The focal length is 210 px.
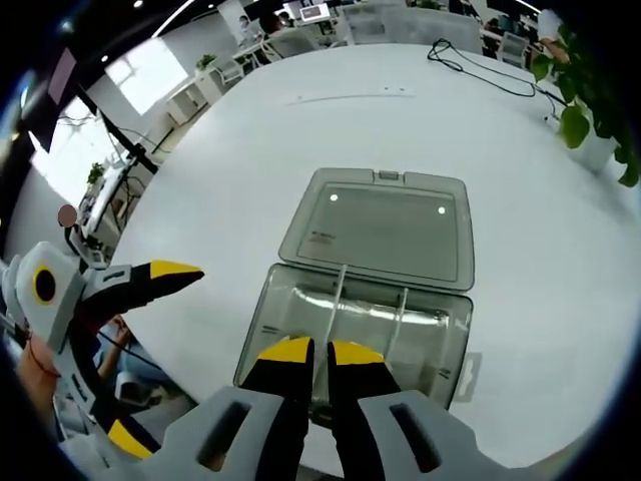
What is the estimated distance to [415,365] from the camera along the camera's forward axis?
0.471ft

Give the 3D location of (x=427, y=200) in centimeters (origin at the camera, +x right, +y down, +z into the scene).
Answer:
(10.2, -4.3, 18.3)

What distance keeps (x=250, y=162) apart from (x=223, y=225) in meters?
0.125

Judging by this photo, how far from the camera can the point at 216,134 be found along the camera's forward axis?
1.489 feet

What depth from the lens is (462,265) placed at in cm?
14.1

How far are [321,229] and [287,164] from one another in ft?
0.500

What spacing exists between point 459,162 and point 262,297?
0.274 m

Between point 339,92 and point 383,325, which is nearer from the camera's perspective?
point 383,325

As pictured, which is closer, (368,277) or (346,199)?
(368,277)

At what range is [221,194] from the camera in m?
0.315

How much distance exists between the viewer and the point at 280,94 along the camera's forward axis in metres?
0.455

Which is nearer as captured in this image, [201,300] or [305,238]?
[305,238]

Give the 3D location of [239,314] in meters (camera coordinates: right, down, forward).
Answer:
(-0.089, 0.076, 0.213)

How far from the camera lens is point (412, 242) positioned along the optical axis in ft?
0.555

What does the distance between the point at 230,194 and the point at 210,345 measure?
22.1 centimetres

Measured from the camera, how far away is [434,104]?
27.9 cm

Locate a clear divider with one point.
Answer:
[337, 300]

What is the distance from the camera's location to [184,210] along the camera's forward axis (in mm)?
336
